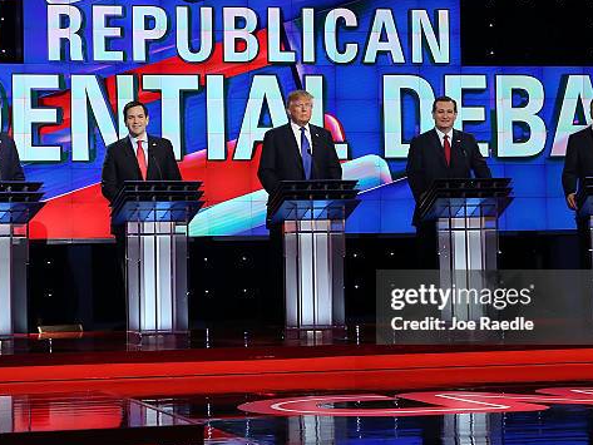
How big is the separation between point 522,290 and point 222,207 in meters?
3.25

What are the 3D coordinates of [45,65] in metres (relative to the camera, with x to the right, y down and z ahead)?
(-2.10, -1.31, 11.89)

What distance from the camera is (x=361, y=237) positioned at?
12.3 meters

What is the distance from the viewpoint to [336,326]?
9.68 m

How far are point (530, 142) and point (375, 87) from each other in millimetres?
1460

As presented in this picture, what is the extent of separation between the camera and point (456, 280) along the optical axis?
9447 mm

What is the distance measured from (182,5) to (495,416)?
636 centimetres

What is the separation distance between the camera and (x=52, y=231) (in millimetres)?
11829

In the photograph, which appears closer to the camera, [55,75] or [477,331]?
[477,331]

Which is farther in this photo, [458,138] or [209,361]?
[458,138]

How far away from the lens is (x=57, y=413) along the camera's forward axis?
5.66m

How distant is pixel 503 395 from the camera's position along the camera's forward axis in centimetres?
780

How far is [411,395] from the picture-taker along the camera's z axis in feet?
25.7

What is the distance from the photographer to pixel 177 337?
9.34m

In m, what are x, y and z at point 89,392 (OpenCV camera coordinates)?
(-0.97, 0.80, 6.67)

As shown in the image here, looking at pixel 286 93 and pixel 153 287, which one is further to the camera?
pixel 286 93

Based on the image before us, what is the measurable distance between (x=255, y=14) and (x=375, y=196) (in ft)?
6.15

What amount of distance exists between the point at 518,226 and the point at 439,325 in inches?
125

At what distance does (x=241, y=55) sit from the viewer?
12.2 meters

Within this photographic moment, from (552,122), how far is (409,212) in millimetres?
1544

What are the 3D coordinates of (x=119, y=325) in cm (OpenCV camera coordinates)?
(-149, 86, 1195)
